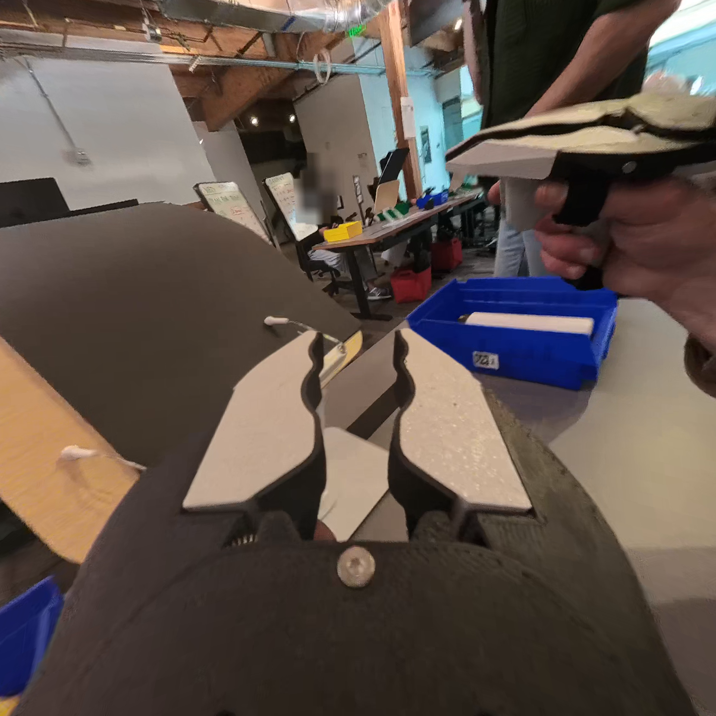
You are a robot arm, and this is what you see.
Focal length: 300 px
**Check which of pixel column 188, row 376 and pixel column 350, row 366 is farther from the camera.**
Pixel column 350, row 366, I'd say.

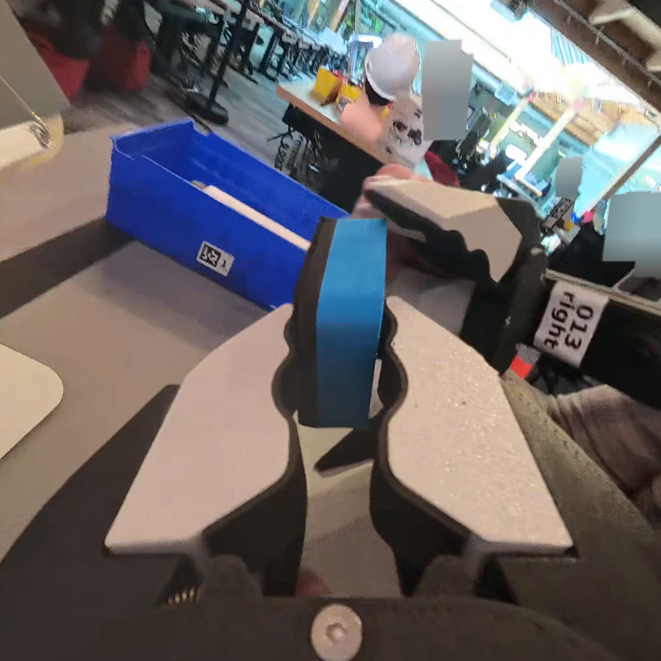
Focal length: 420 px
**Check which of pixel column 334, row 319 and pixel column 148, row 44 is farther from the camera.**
Pixel column 148, row 44, I'd say.

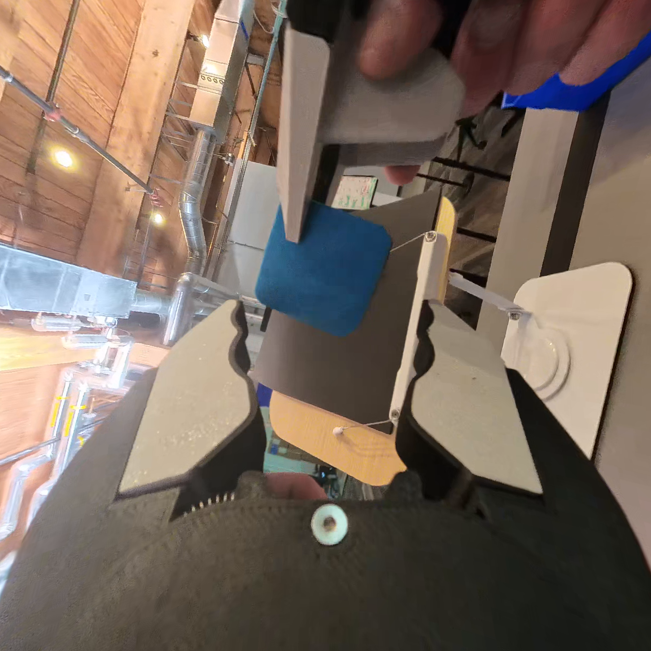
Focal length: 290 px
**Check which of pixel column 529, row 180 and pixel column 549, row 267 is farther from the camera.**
Pixel column 529, row 180, I'd say.

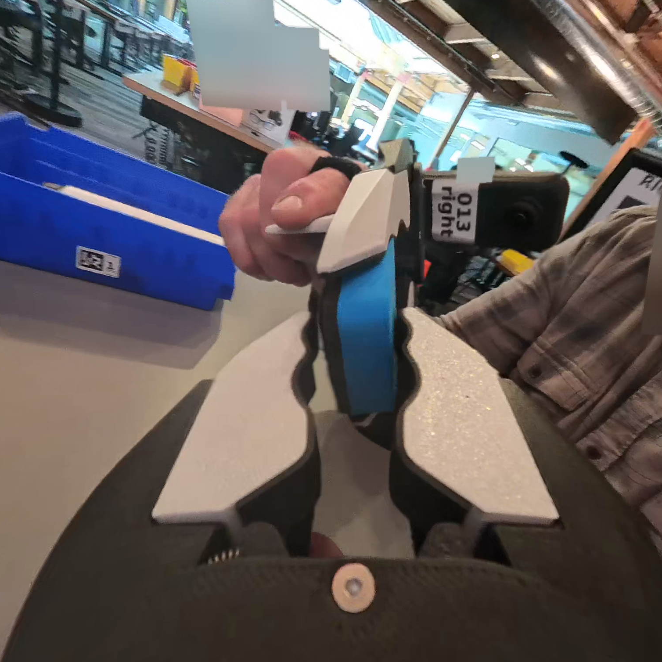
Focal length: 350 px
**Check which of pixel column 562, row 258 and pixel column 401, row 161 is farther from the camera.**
Pixel column 562, row 258, I'd say.

